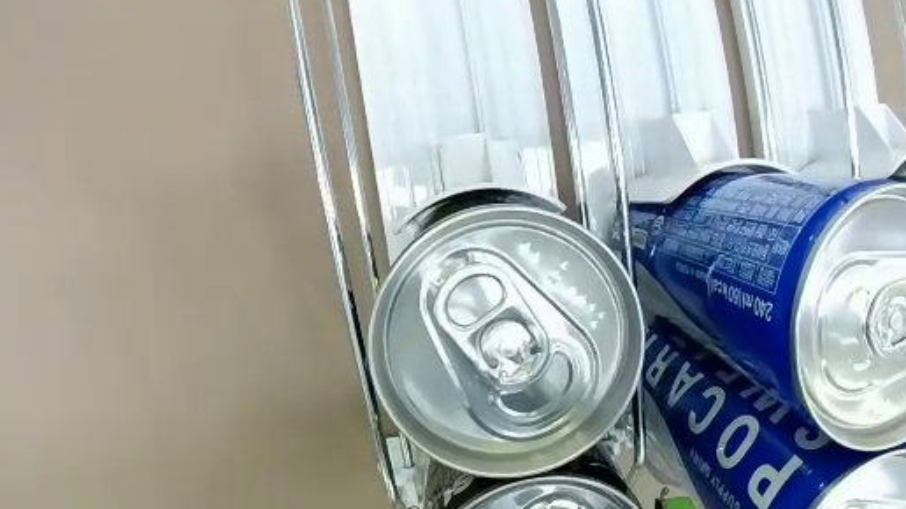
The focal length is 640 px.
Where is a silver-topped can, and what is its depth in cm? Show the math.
Location: (506, 336)
Edges: (446, 463), (567, 220)
Apparent size = sqrt((567 - 446)**2 + (463 - 220)**2) = 271 px
True size ~ 5.1 cm
Depth = focal length * true size / apparent size = 640 * 5.1 / 271 = 12.0 cm
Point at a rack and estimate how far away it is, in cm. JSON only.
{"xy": [532, 48], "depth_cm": 21.1}
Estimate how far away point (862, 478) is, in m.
0.105
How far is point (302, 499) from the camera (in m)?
0.264
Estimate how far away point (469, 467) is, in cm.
11.9
